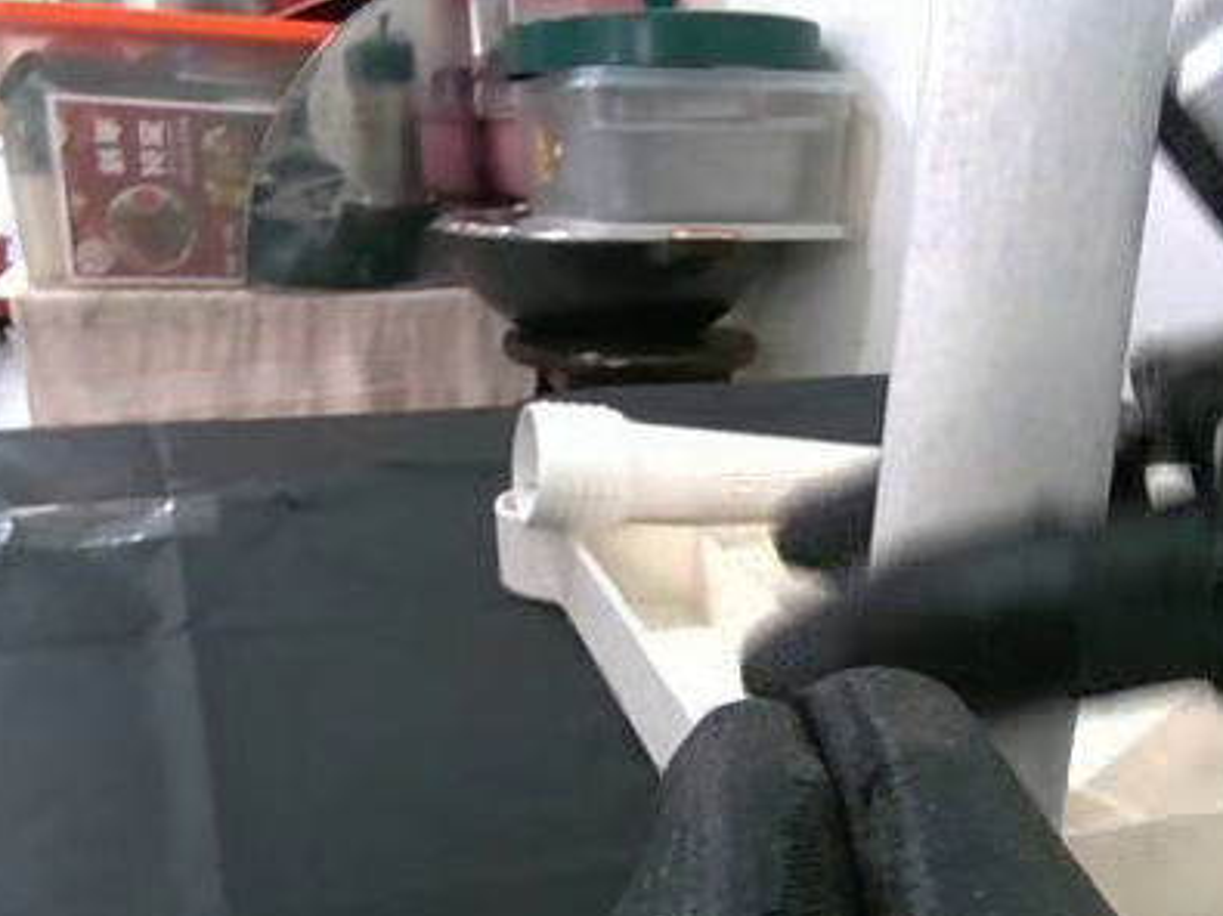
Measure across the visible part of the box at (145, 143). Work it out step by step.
Actual size: about 23.7 cm
Opposite edges: (145, 10), (145, 283)
Apparent size = 283 - 10 = 273 px
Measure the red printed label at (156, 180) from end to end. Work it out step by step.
Actual size: about 15.7 cm
Opposite edges: (152, 278), (161, 102)
Apparent size = sqrt((161 - 152)^2 + (278 - 102)^2) = 176 px
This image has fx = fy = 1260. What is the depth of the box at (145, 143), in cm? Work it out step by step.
Depth = focal length * actual size / apparent size = 1260 * 23.7 / 273 = 109.4 cm
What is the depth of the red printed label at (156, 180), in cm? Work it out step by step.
Depth = focal length * actual size / apparent size = 1260 * 15.7 / 176 = 112.4 cm
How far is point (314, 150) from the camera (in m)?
1.227
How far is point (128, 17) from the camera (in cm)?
111.2
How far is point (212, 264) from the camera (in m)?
1.194
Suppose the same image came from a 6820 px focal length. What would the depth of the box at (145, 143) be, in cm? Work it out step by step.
Depth = focal length * actual size / apparent size = 6820 * 23.7 / 273 = 592.1 cm
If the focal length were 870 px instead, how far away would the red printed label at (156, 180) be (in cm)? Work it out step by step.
Depth = focal length * actual size / apparent size = 870 * 15.7 / 176 = 77.6 cm
